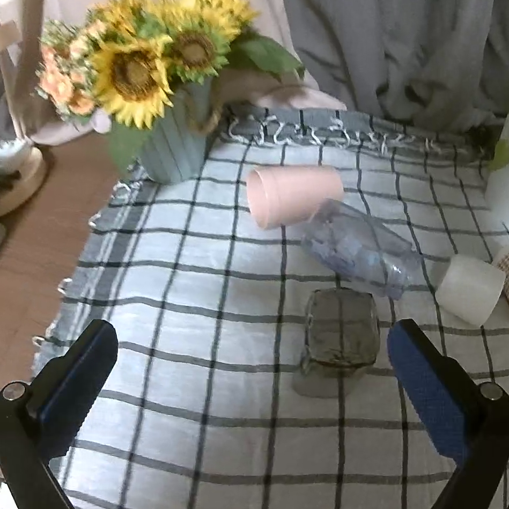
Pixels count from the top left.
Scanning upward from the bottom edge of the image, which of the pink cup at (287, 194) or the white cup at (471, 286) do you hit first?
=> the white cup
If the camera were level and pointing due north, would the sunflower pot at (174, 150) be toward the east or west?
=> west
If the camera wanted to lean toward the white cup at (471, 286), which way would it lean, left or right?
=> right
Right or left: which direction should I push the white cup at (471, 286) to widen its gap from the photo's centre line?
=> right
